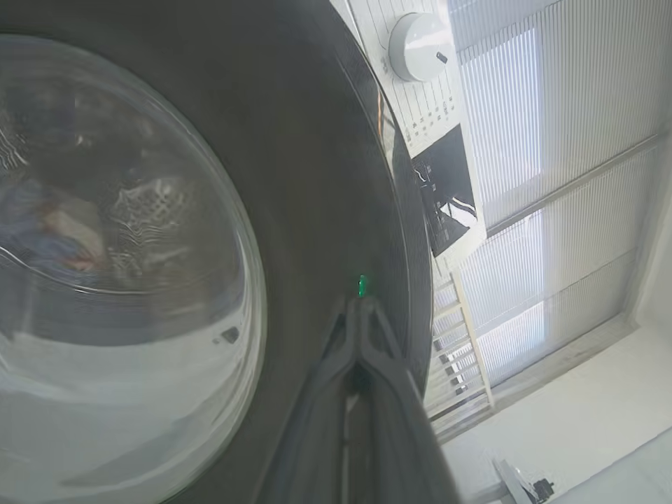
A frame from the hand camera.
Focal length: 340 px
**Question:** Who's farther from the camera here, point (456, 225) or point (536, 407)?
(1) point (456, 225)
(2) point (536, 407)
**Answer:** (2) point (536, 407)

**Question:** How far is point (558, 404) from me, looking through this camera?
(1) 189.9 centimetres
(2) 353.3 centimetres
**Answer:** (1) 189.9 centimetres

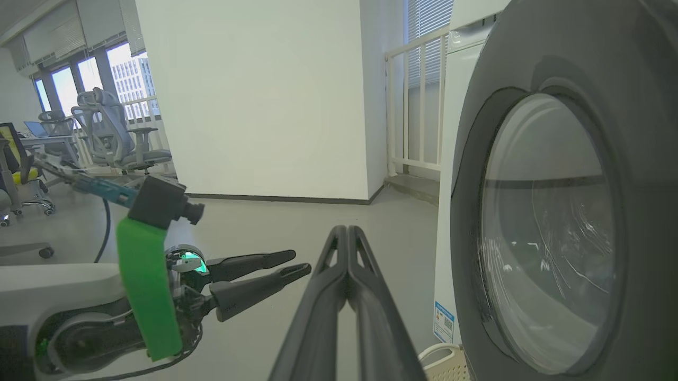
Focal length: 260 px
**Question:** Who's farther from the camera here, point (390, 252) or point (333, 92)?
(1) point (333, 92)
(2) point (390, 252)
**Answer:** (1) point (333, 92)

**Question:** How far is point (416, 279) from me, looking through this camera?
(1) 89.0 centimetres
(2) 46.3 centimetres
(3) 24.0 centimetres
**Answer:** (1) 89.0 centimetres

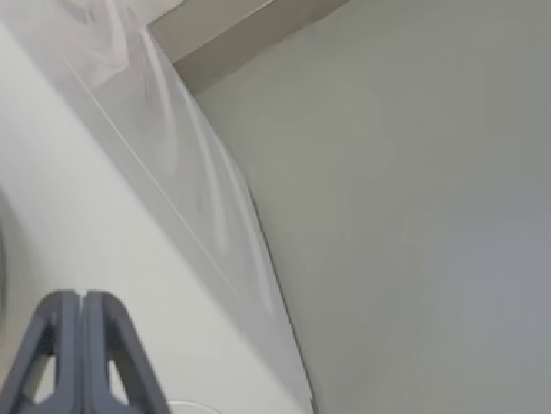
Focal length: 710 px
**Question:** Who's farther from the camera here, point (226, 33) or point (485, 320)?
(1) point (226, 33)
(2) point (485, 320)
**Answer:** (1) point (226, 33)

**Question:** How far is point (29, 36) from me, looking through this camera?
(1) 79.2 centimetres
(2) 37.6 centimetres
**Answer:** (2) 37.6 centimetres

